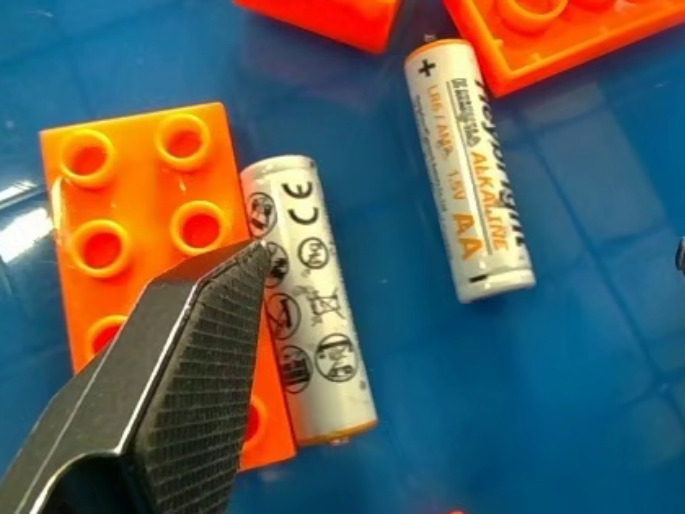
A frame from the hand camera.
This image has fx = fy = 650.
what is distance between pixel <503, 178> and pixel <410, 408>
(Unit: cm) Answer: 4.6
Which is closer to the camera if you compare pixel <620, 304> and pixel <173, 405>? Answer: pixel <173, 405>
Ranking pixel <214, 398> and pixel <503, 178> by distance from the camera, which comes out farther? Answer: pixel <503, 178>
